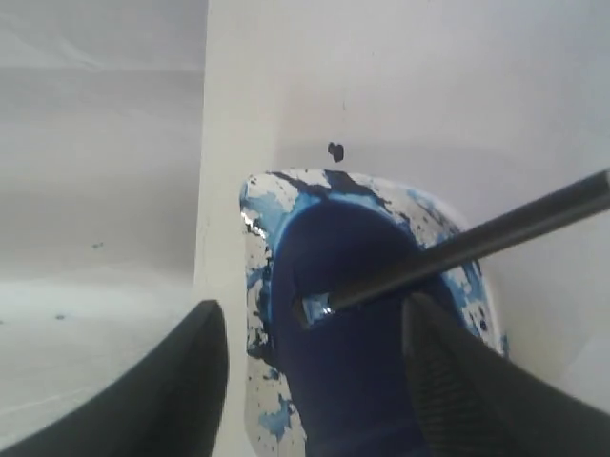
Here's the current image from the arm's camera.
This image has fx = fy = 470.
If this photo were cropped to just its left half, would most of the brush handle at pixel (452, 254) survive the crop? no
From the viewpoint of someone looking back toward the camera, is the brush handle at pixel (452, 254) on their left or right? left
